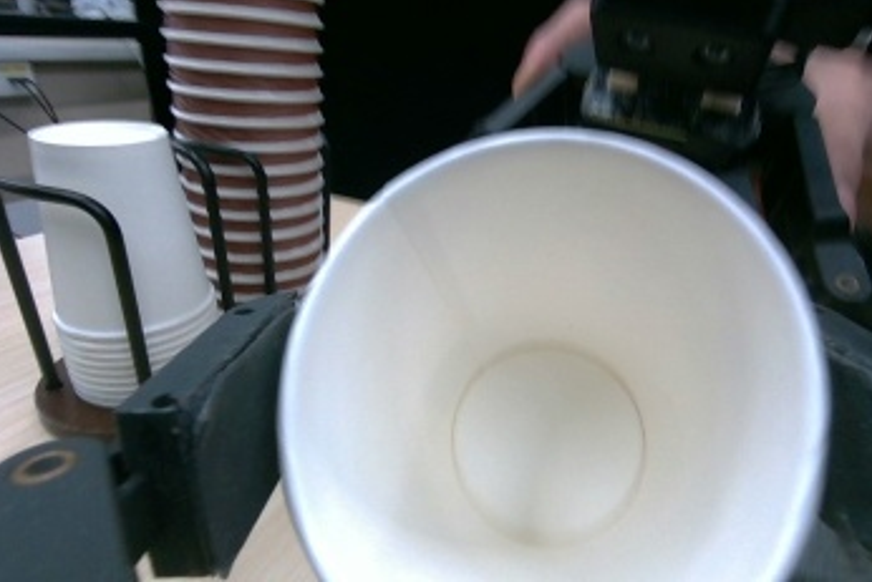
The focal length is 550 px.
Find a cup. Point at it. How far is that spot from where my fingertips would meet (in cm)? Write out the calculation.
Where the fingertips would meet: at (528, 311), depth: about 11.2 cm
Cup: at (550, 366), depth: about 10.5 cm
Ahead = object depth - fingertip depth = 10.5 - 11.2 = -0.7 cm
Right of the fingertips: about 0.4 cm
Down from the fingertips: about 1.0 cm
Straight-line distance = sqrt(ahead^2 + right^2 + down^2) = sqrt((-0.7)^2 + 0.4^2 + 1.0^2) = 1.3 cm
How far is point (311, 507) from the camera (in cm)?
7.2
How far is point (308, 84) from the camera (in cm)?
32.8
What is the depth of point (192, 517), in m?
0.068
